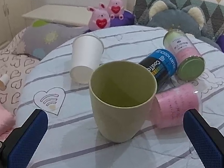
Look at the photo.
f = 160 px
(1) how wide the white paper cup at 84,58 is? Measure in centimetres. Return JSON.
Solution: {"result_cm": 6.0}
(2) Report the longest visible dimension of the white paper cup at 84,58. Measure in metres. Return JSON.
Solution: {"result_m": 0.109}
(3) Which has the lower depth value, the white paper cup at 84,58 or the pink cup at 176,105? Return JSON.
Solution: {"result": "pink cup"}
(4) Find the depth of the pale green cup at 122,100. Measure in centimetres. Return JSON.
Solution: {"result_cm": 24.2}
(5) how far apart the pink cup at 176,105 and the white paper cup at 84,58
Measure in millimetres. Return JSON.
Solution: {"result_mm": 181}
